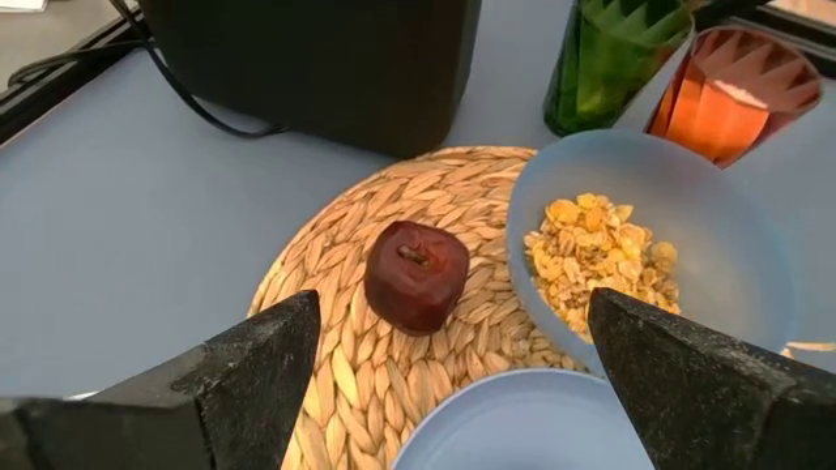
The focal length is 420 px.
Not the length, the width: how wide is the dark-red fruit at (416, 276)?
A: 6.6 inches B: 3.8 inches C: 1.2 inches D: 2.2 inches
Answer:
D
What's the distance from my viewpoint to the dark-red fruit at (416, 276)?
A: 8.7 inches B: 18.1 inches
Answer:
A
